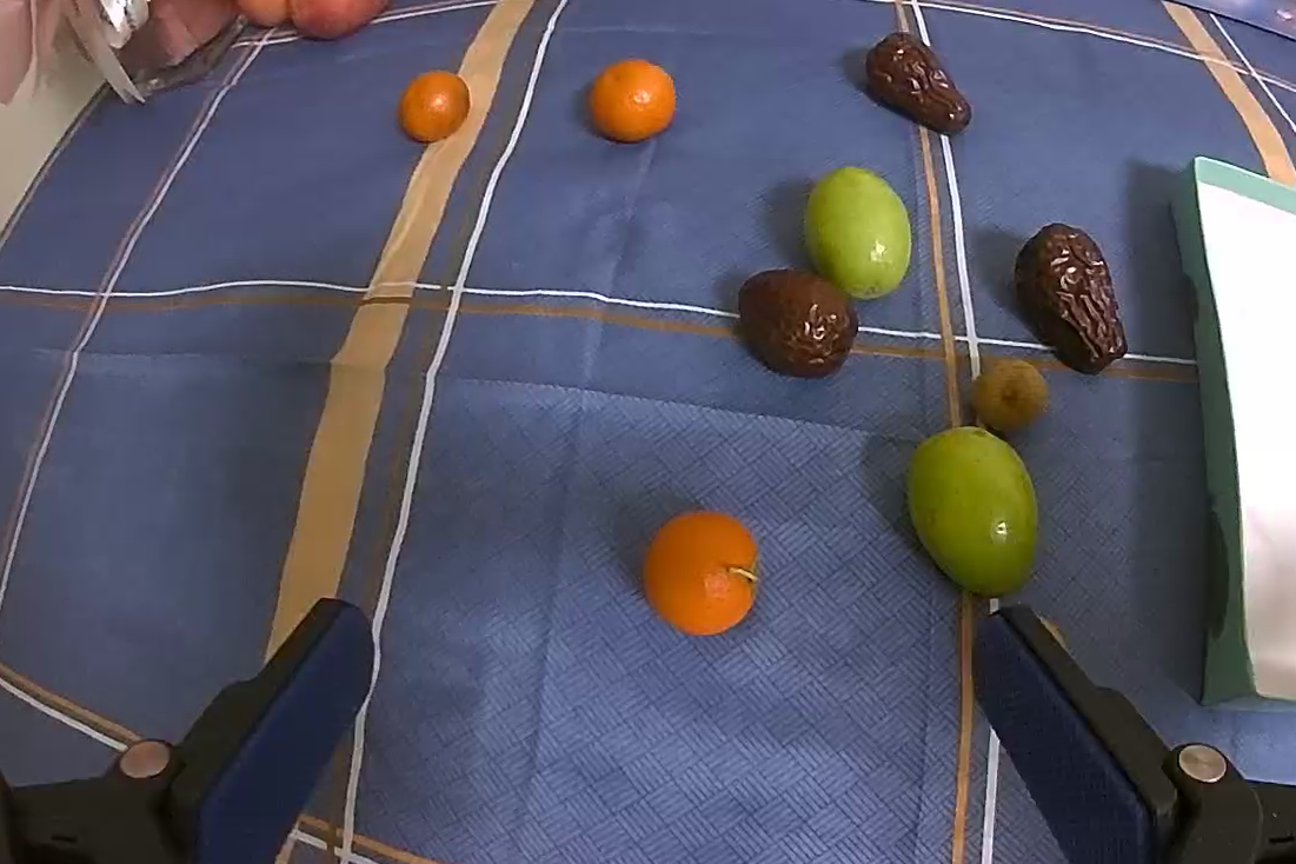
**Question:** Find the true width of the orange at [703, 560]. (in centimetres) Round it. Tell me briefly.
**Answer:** The real width of the orange at [703, 560] is roughly 3 centimetres.

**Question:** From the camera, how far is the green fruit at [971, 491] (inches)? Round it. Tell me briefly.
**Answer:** The distance between the lens and the green fruit at [971, 491] is 8 inches.

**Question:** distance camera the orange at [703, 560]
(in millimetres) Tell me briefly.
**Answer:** From the lens, the orange at [703, 560] is about 193 millimetres away.

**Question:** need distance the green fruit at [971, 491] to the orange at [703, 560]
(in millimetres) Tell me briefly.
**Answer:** The 3D distance between the green fruit at [971, 491] and the orange at [703, 560] comes to 79 millimetres.

